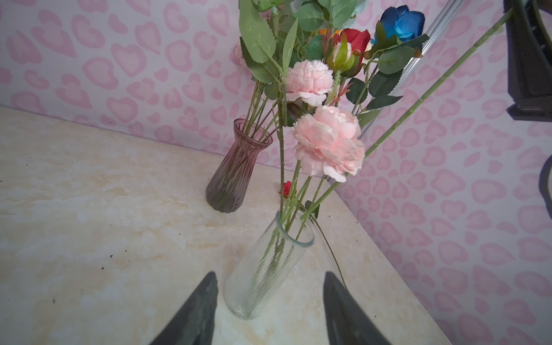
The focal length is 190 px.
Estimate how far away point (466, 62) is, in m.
0.657
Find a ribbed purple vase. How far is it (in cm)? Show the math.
Pixel: (227, 188)
Edges: (218, 210), (256, 125)
Apparent size = sqrt((256 - 218)^2 + (210 - 125)^2) = 93 px
Actual size ≈ 22.2 cm
Distance = focal length * actual size / apparent size = 190 * 22.2 / 93 = 45.4 cm
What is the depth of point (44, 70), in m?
0.451
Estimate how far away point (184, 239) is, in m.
0.405
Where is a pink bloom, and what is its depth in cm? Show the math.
Pixel: (328, 149)
Edges: (295, 151), (358, 139)
Apparent size = sqrt((358 - 295)^2 + (151 - 139)^2) = 64 px
Actual size ≈ 6.0 cm
Distance = focal length * actual size / apparent size = 190 * 6.0 / 64 = 17.8 cm
